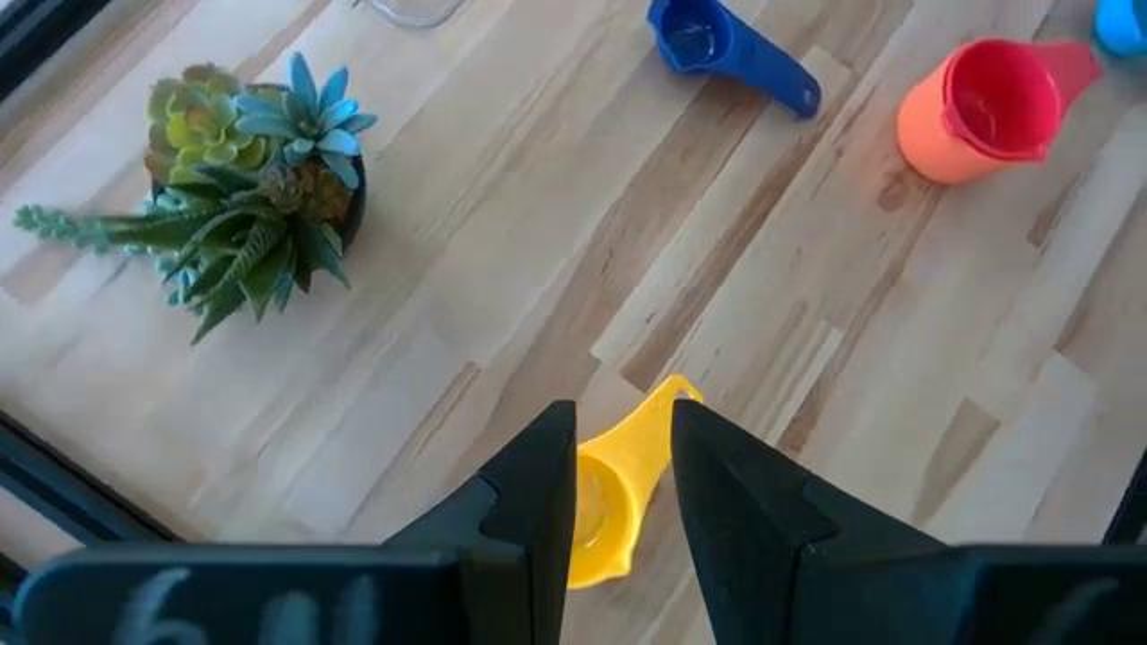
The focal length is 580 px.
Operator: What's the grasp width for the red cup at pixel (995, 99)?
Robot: 8.5cm
